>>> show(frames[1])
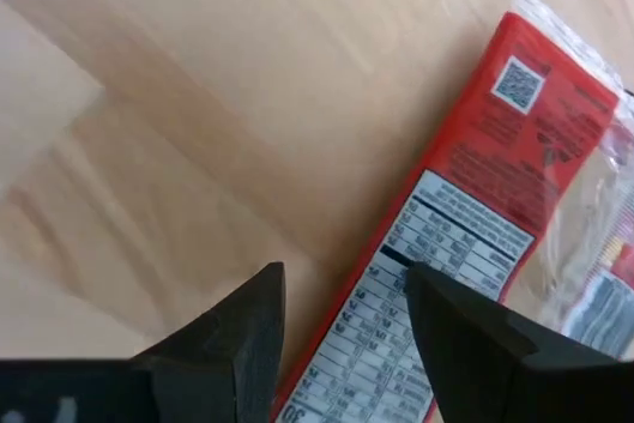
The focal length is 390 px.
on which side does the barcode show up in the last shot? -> right
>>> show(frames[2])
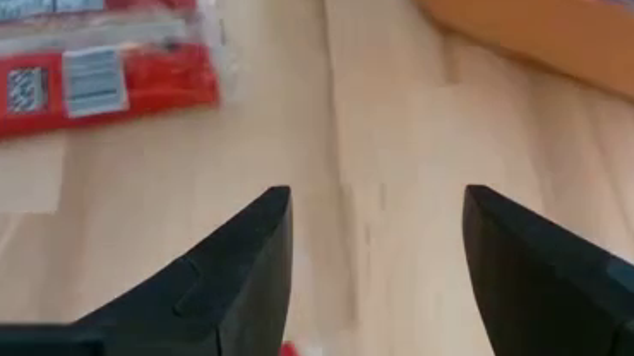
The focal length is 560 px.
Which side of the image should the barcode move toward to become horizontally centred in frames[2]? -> right
